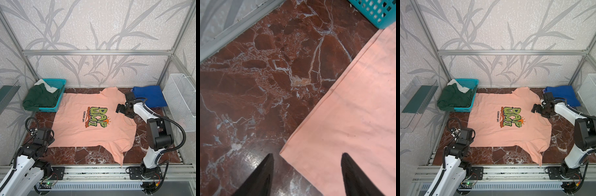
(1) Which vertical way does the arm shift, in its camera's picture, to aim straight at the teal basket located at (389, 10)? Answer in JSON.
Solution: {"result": "up"}
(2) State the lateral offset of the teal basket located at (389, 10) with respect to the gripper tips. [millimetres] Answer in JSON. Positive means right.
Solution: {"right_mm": 151}
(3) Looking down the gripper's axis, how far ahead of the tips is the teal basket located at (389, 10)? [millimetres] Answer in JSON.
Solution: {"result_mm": 182}
